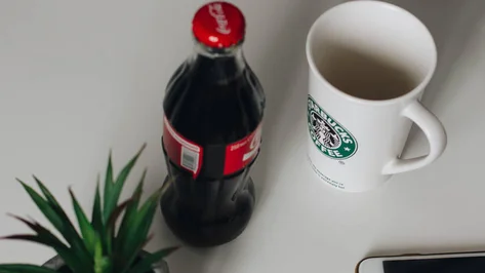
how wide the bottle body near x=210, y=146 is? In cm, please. 5.6 cm
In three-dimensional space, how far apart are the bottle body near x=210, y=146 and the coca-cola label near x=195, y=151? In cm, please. 1.0 cm
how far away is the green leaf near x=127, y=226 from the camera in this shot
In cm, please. 75.0 cm
